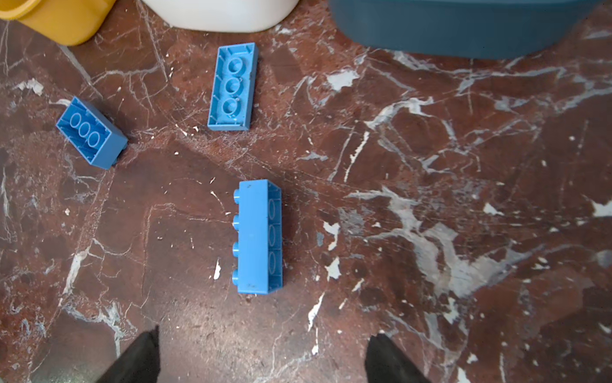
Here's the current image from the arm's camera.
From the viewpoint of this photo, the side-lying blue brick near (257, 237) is 7.0in away.
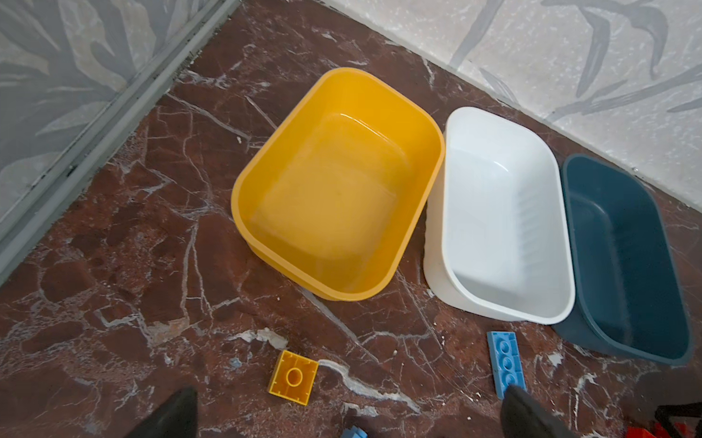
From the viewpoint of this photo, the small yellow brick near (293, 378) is 10.5in away.
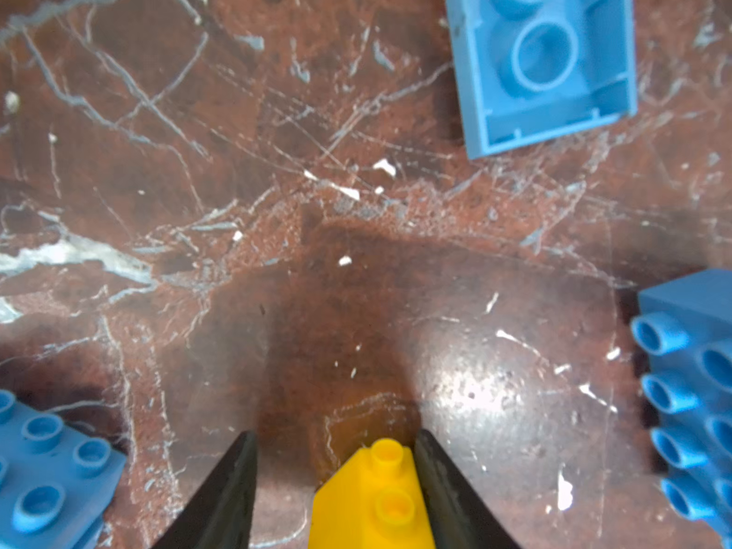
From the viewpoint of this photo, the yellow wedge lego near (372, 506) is 3.1in away.
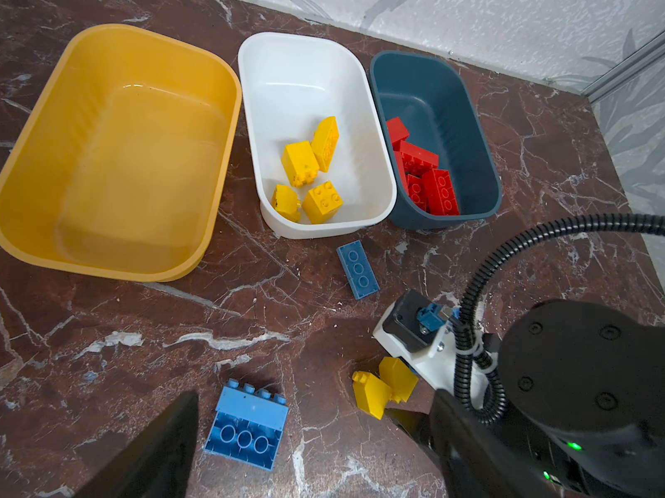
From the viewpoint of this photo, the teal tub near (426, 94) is 18.7in away.
